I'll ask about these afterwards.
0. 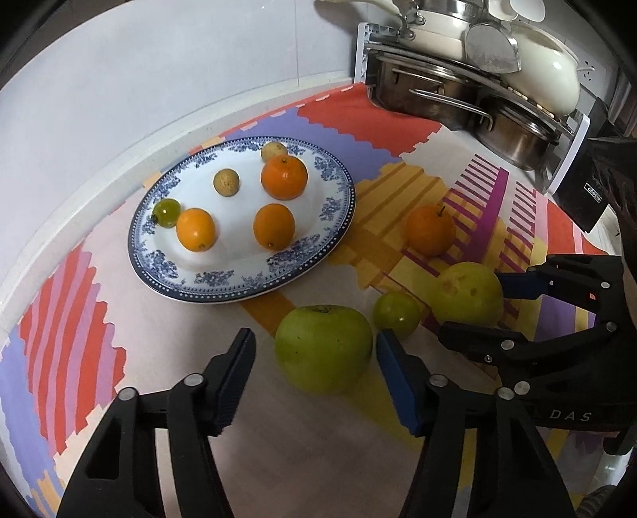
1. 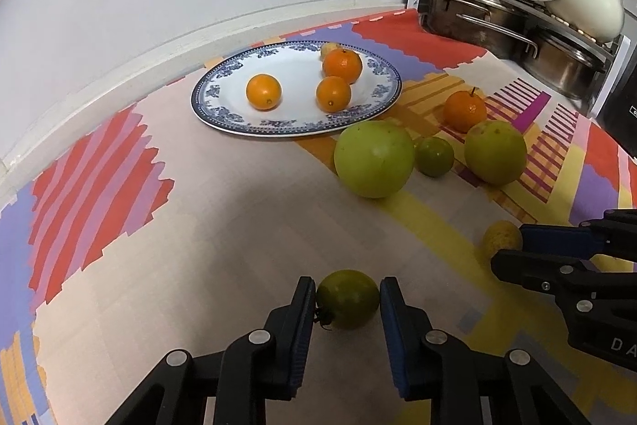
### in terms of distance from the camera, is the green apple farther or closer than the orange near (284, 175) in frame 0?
closer

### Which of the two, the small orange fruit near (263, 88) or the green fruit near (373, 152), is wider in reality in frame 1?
green fruit

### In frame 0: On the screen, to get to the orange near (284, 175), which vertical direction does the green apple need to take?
up

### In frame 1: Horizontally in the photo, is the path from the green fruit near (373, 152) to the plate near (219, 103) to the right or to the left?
left

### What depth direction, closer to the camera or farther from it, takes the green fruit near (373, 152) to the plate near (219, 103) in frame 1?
farther

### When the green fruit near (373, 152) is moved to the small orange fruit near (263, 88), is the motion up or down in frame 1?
up

